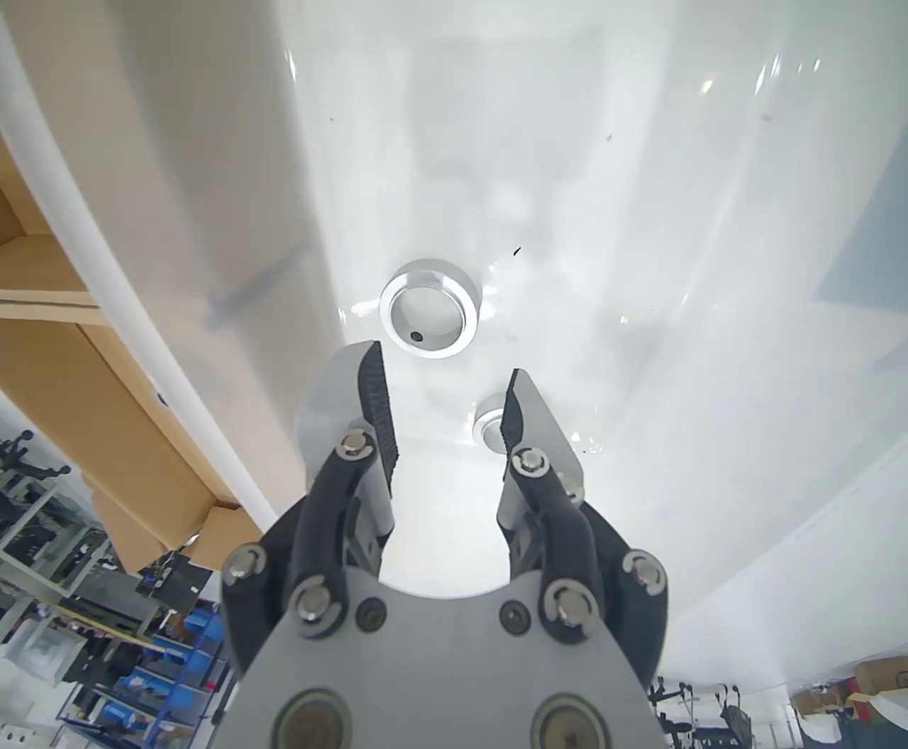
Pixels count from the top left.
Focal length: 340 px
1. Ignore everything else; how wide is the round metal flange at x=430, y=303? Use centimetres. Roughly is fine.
about 5cm
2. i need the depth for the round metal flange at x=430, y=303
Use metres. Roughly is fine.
about 0.17m
